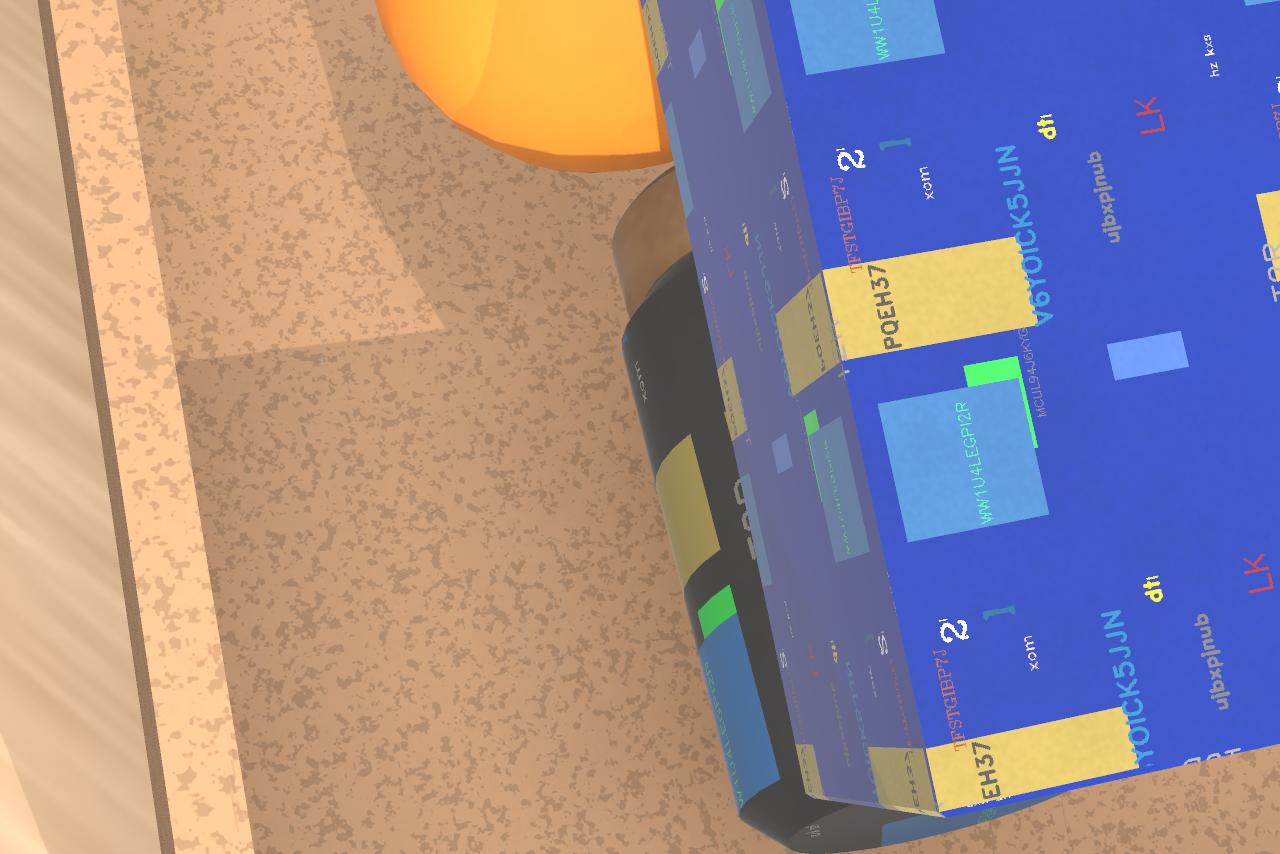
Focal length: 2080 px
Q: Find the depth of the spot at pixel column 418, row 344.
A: 0.361 meters
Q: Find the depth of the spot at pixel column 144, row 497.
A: 0.218 meters
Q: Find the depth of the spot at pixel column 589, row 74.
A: 0.300 meters
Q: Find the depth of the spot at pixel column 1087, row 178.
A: 0.224 meters
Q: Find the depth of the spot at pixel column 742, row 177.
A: 0.246 meters
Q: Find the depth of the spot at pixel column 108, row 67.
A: 0.238 meters
